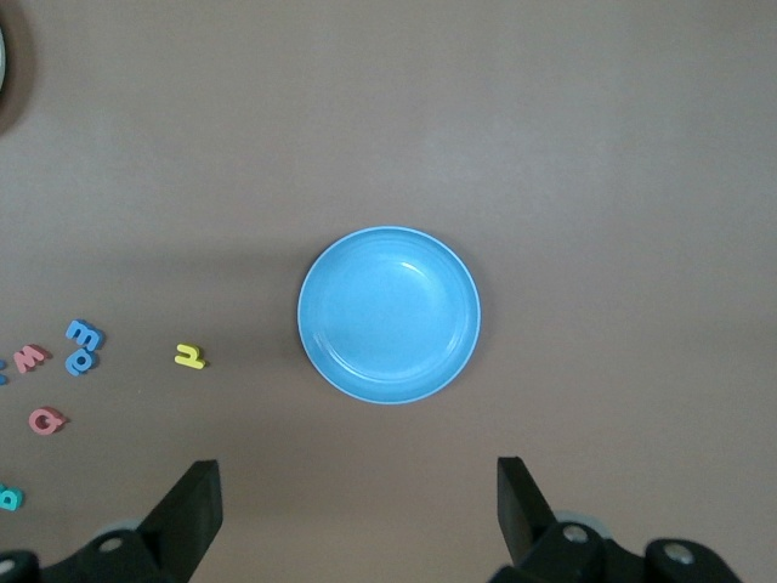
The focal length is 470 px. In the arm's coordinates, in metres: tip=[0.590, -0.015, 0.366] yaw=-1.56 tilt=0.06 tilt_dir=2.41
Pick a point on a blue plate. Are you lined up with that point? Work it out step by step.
Blue plate: at (390, 304)
Where the gripper would land: (391, 293)
Error right in the image ≈ -0.001 m
Error up in the image ≈ -0.012 m
Image right, in the arm's axes = (cos(yaw), sin(yaw)) = (cos(-1.56), sin(-1.56)) = (0.011, -1.000)
Image up, in the arm's axes = (-sin(yaw), cos(yaw)) = (1.000, 0.011)
Move = error right · image right + error up · image up = -0.001 · (0.011, -1.000) + (-0.012) · (1.000, 0.011) = (-0.012, 0.001) m
Target = tip + move = (0.590, -0.015) + (-0.012, 0.001) = (0.578, -0.014) m
Distance to move = √((-0.012)² + 0.001²) = 0.012 m
Lined up (within 0.02 m)? 0.012 < 0.02, so yes
